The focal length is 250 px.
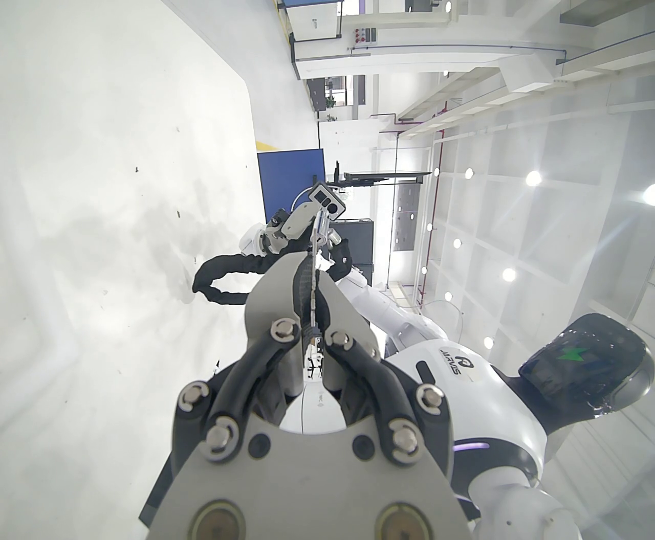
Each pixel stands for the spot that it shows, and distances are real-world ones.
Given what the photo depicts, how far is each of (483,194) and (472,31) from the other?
9.117 ft

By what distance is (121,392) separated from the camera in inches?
9.89

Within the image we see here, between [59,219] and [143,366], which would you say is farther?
[143,366]

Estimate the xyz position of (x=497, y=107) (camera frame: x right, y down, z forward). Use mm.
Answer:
(3551, -3197, 4426)

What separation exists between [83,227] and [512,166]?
5841mm

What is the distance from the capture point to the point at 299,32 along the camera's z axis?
14.249ft

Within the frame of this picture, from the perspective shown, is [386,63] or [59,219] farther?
[386,63]

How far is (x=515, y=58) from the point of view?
356.1 cm

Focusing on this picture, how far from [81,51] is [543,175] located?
214.03 inches

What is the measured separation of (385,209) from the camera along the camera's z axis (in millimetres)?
6627

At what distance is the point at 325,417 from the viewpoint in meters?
0.493

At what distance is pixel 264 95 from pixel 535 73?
14.043 feet

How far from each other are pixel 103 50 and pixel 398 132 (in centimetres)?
778.3

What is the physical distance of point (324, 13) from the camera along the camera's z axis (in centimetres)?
388.5

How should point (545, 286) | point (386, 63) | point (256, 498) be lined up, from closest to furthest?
point (256, 498)
point (545, 286)
point (386, 63)

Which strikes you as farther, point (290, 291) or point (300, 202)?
point (300, 202)

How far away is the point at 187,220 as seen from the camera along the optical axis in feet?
1.303

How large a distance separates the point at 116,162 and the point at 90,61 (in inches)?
3.88

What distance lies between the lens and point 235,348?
577 millimetres

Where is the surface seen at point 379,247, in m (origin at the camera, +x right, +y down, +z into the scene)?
(1.895, -0.754, 6.932)

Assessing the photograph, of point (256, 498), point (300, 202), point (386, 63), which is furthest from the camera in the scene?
point (386, 63)

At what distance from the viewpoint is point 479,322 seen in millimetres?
5059

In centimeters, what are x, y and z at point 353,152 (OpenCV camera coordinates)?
(111.3, -334.4, 668.6)
